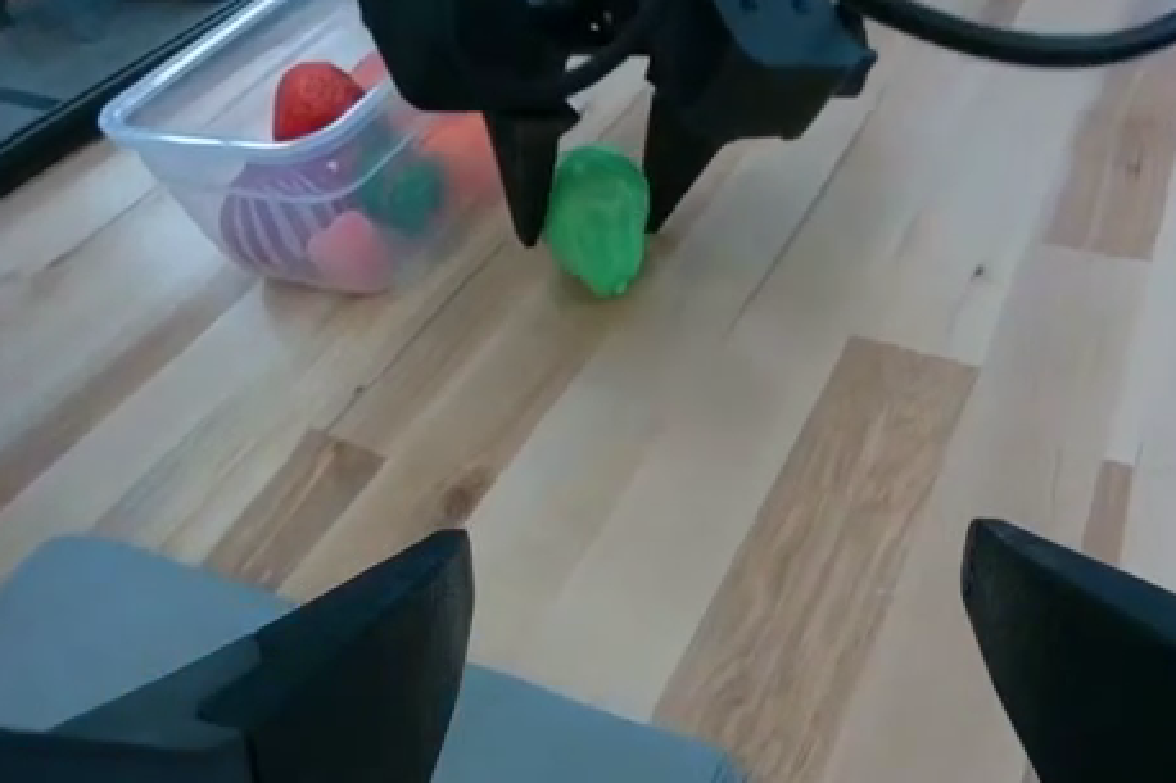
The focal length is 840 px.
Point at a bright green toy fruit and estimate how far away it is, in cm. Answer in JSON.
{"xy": [596, 198], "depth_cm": 32.1}
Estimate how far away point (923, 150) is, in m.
0.382
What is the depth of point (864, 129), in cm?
40.0
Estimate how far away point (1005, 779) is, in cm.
20.5
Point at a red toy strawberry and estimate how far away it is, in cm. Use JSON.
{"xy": [317, 91], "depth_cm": 37.2}
